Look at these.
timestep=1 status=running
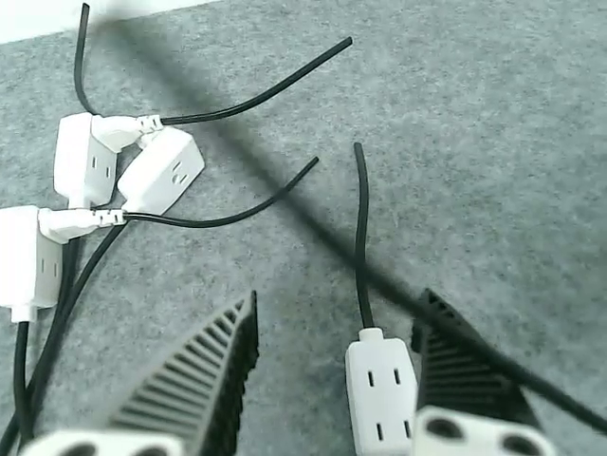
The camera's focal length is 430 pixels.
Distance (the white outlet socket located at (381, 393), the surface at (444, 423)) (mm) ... 122
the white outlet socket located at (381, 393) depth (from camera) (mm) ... 190
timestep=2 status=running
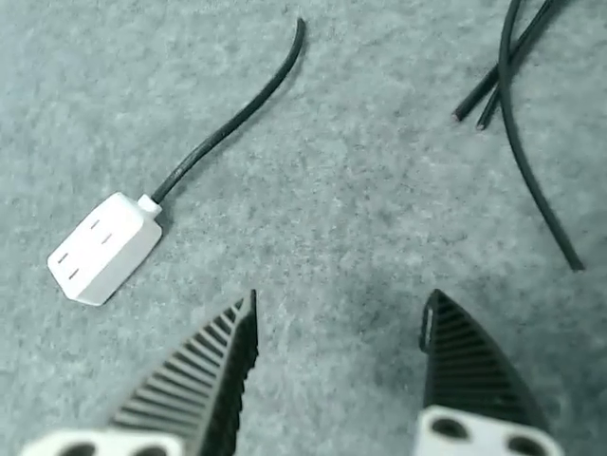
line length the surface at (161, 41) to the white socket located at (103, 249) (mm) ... 138
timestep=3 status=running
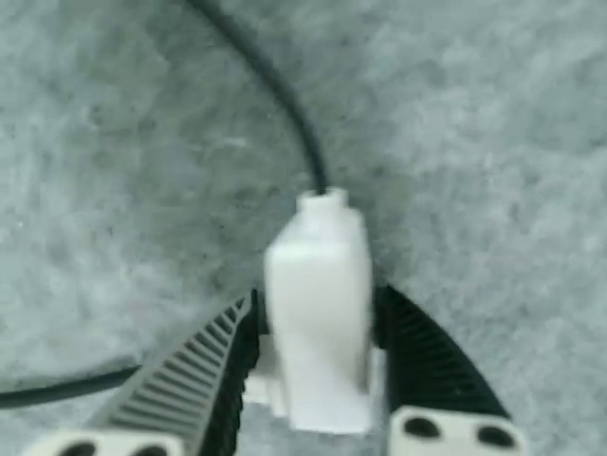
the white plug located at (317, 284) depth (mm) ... 101
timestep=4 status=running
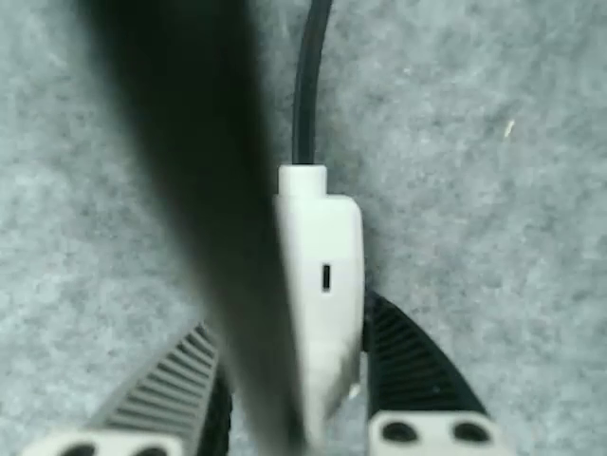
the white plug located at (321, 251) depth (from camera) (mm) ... 99
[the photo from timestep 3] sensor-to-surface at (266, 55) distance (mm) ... 102
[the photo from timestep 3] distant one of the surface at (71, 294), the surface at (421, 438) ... surface at (71, 294)
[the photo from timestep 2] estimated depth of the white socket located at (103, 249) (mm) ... 196
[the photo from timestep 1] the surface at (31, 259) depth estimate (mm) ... 210
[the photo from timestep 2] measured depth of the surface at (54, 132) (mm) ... 259
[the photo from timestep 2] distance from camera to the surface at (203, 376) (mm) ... 90
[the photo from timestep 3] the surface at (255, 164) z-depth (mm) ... 111
